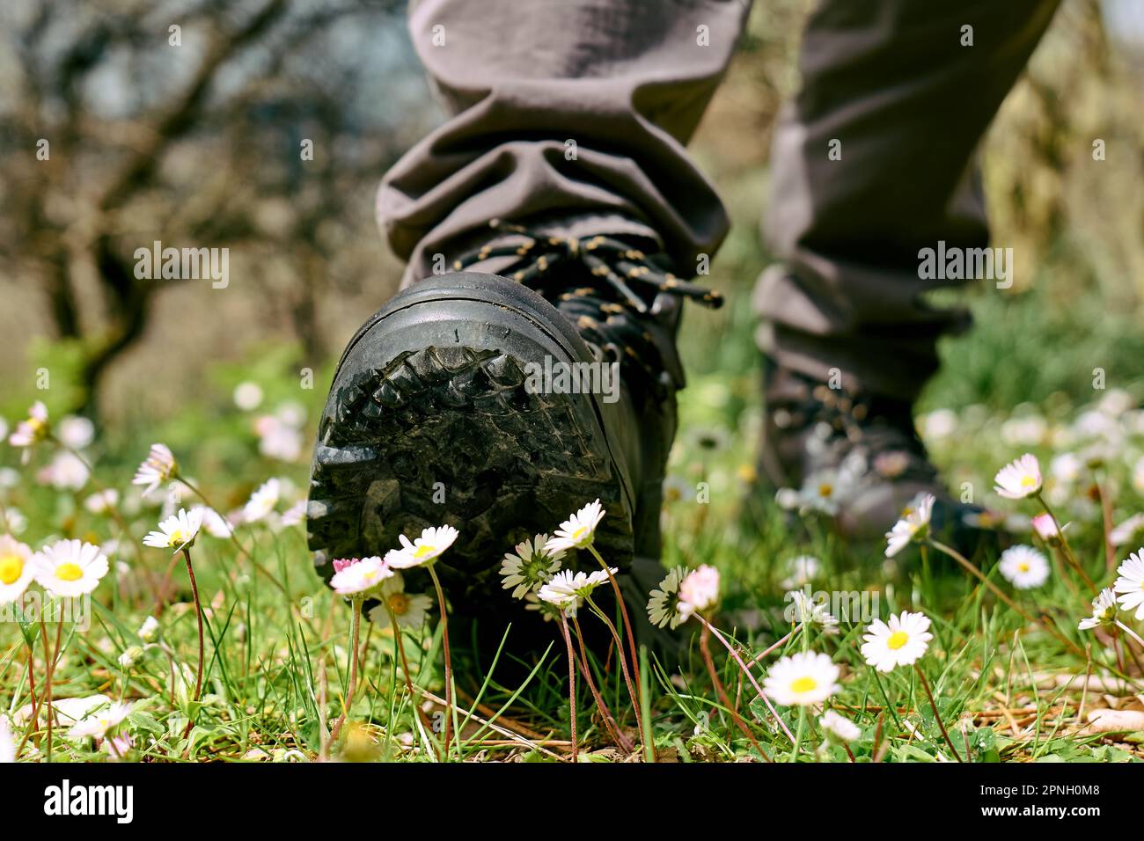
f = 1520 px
Between the spot at (518, 560) and the spot at (663, 13), the object deeper in the scene is the spot at (663, 13).
In camera coordinates, the white daisy located at (572, 587) has a depth of 18.4 in.
Relative to the camera, the daisy stem located at (446, 654) sits at a depth of 18.8 in.
In this image, the depth of the hiking boot located at (507, 411) is roughly 18.6 in.
Taking depth into account, the hiking boot located at (507, 411) and the white daisy located at (572, 587) are 2.3 in apart.
The range from the camera to the spot at (392, 376) is 18.5 in.
From the look of it, the spot at (480, 449) is 18.8 in from the camera.
Measured in 3D, the distance from the daisy stem located at (446, 654) to the spot at (518, 560) is 1.5 in.
